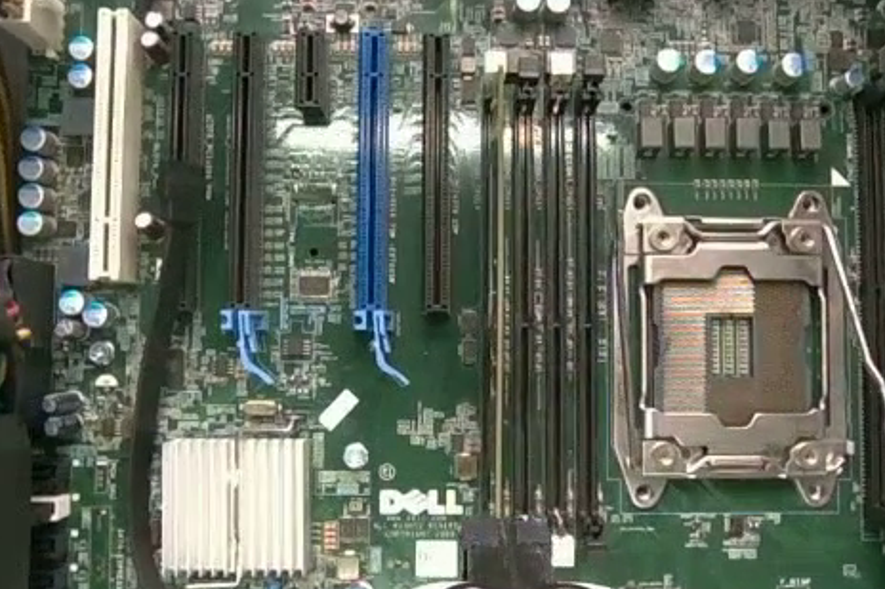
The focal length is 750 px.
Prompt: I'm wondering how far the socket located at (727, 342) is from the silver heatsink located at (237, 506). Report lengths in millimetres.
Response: 166

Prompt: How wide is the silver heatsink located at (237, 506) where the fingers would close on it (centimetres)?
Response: 4.5

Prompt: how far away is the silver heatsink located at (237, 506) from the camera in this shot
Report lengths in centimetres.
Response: 23.5

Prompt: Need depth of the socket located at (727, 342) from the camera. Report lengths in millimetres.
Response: 244

